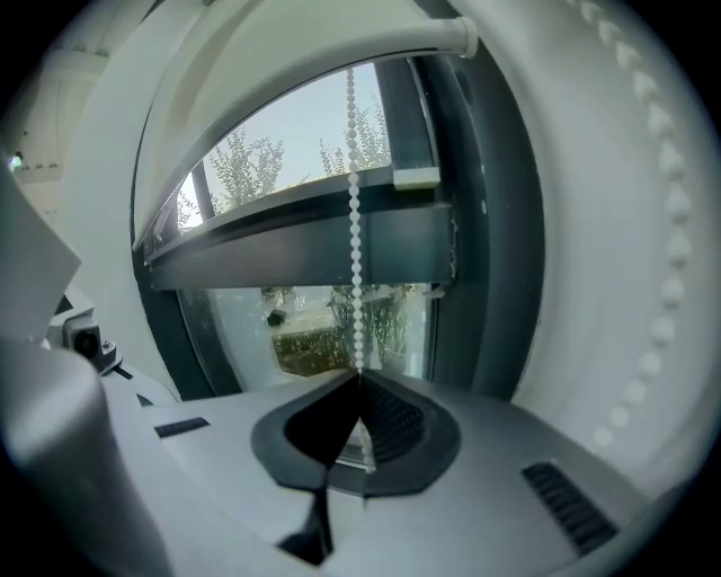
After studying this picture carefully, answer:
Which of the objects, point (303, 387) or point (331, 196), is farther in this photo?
point (331, 196)

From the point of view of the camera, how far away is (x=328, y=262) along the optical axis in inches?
5.93

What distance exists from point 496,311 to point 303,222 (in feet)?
0.531

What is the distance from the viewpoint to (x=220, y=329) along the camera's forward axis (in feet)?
1.733

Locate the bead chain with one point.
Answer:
[355, 227]

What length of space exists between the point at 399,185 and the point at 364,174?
0.027m

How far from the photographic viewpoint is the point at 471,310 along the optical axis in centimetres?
9.8

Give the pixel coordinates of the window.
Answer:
[294,170]

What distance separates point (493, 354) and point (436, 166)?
4.92 inches

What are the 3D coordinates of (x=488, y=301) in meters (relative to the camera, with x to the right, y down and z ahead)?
(0.065, 0.009, 0.075)

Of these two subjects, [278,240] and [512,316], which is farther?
[278,240]

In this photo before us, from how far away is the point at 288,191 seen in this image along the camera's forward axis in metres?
0.130

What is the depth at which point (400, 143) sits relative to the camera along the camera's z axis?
10.0cm

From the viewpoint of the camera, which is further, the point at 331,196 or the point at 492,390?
the point at 331,196

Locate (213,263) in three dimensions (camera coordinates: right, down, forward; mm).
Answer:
(-209, -31, 195)

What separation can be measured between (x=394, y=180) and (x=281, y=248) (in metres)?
0.123

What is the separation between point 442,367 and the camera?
0.577 ft

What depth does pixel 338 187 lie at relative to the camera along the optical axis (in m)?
0.118

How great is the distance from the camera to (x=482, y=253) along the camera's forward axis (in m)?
0.079
